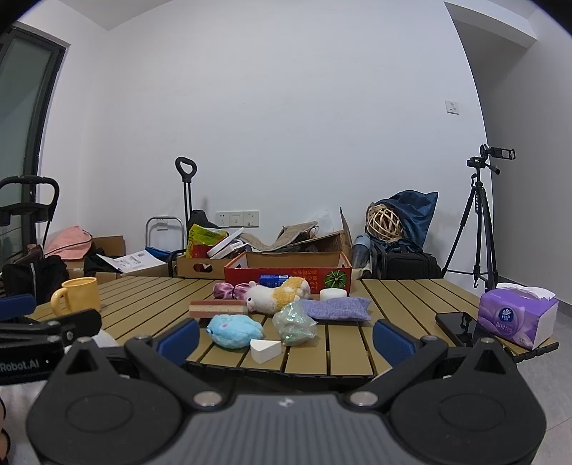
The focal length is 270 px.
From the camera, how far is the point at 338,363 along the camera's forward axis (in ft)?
1.072

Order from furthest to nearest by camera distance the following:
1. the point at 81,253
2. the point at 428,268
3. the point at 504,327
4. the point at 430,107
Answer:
the point at 81,253, the point at 430,107, the point at 428,268, the point at 504,327

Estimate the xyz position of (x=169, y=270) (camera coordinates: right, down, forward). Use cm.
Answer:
(-48.7, 4.9, 103.2)

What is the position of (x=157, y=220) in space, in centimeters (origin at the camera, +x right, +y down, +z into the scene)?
(-81.0, -23.6, 150.8)

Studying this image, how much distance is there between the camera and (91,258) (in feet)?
3.261

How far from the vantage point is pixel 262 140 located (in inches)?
53.47

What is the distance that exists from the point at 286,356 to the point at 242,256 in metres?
0.522

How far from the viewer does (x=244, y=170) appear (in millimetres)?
1396

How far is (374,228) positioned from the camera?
1190 millimetres

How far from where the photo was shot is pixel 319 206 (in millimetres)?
1362

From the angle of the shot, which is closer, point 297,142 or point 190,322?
point 190,322

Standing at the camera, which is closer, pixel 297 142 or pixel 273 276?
pixel 273 276

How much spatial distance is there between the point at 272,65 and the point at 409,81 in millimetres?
816

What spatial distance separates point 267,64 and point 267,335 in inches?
61.34

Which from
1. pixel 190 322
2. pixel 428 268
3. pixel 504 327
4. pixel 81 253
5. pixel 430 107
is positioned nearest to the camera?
pixel 190 322

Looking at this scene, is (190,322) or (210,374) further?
(210,374)

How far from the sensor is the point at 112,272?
95.3 centimetres

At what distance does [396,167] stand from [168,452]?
1.468 metres

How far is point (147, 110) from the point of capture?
56.07 inches

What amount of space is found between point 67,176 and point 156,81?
0.993 m

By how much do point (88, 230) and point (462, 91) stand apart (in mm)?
2761

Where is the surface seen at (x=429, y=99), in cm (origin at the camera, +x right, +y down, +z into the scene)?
(82.3, -92.3, 117.4)

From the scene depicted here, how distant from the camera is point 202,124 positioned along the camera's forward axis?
139.1 cm
